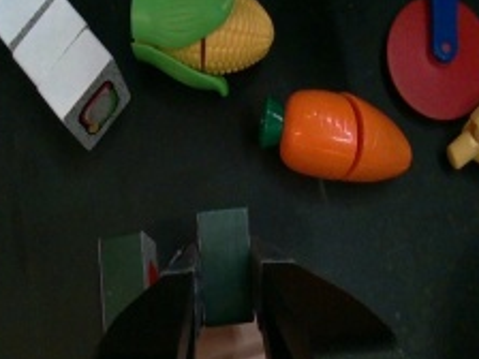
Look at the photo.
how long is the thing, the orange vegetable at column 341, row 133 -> 2.6 inches
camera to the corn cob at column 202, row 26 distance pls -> 6.8 inches
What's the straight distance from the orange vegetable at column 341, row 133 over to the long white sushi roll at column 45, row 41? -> 6.1 inches
